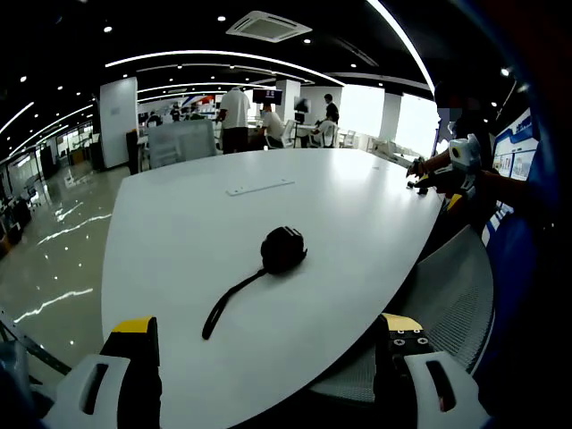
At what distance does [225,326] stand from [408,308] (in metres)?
0.369

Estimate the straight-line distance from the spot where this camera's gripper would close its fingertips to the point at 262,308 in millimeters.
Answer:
211

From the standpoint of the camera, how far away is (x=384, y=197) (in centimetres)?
77.8

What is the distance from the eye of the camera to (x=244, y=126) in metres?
3.045

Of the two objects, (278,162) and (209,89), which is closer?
(278,162)

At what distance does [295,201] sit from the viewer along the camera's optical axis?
0.651m

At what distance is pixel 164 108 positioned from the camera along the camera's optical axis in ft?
16.180

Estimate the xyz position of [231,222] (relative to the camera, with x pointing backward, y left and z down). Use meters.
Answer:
(-0.519, 0.123, -0.011)

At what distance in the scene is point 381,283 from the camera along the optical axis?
14.21 inches

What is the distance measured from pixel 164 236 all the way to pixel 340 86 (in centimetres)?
735.2

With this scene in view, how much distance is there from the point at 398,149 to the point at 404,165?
45.92 inches

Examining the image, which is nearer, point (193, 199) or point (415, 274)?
point (415, 274)

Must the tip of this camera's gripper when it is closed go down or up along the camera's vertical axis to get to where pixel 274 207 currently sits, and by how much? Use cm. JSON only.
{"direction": "up", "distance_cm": 11.6}

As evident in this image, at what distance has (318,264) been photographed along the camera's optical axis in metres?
0.407

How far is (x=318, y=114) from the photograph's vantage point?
19.378ft

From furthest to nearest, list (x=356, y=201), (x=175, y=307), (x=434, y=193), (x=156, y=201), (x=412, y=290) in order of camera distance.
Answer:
(x=434, y=193), (x=356, y=201), (x=156, y=201), (x=412, y=290), (x=175, y=307)

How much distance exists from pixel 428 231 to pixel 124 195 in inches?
50.09

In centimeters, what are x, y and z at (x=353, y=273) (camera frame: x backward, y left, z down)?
(-38.9, -17.3, 10.4)

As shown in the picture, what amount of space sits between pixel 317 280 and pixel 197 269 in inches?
9.75

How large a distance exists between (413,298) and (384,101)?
6379 mm

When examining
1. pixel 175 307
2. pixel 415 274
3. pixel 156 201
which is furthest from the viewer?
pixel 156 201

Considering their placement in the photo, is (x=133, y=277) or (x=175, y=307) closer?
(x=175, y=307)

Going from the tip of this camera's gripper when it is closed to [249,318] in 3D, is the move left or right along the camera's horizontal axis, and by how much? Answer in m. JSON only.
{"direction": "left", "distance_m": 0.046}

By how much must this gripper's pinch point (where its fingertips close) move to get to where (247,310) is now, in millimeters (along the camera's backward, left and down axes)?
(-186, 52, 86)

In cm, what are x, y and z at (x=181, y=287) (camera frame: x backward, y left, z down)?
(-32.2, 18.0, 11.8)

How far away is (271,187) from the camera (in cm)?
73.9

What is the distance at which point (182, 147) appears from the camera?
104.1cm
